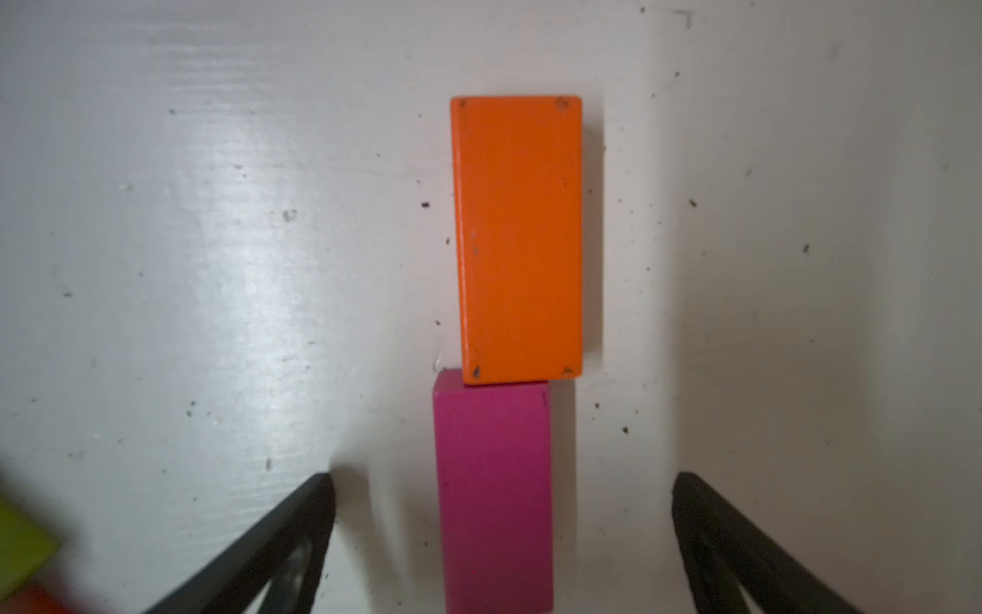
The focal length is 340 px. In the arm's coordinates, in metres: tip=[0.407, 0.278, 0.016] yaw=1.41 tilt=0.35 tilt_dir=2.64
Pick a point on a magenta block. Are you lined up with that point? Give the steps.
Magenta block: pixel (493, 494)
Going straight down, the gripper lands at: (501, 496)
Offset right in the picture ~ -0.003 m
Offset up in the picture ~ 0.006 m
Picture right, in the arm's axes = (cos(yaw), sin(yaw)) = (cos(1.41), sin(1.41)) = (0.160, 0.987)
Picture up, in the arm's axes = (-sin(yaw), cos(yaw)) = (-0.987, 0.160)
Move = offset right * picture right + offset up * picture up = -0.003 * (0.160, 0.987) + 0.006 * (-0.987, 0.160) = (-0.006, -0.002) m
Target = tip + move = (0.407, 0.278) + (-0.006, -0.002) = (0.401, 0.276) m
Distance to move = sqrt((-0.006)**2 + (-0.002)**2) = 0.006 m
Lined up (within 0.02 m)? 0.006 < 0.02, so yes
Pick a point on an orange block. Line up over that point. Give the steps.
Orange block: pixel (517, 239)
Going straight down, the gripper lands at: (501, 496)
Offset right in the picture ~ 0.002 m
Offset up in the picture ~ 0.065 m
Picture right, in the arm's axes = (cos(yaw), sin(yaw)) = (cos(1.41), sin(1.41)) = (0.160, 0.987)
Picture up, in the arm's axes = (-sin(yaw), cos(yaw)) = (-0.987, 0.160)
Move = offset right * picture right + offset up * picture up = 0.002 * (0.160, 0.987) + 0.065 * (-0.987, 0.160) = (-0.064, 0.012) m
Target = tip + move = (0.407, 0.278) + (-0.064, 0.012) = (0.343, 0.290) m
Distance to move = sqrt((-0.064)**2 + 0.012**2) = 0.065 m
Lined up before moving (within 0.02 m)? 0.065 >= 0.02, so no
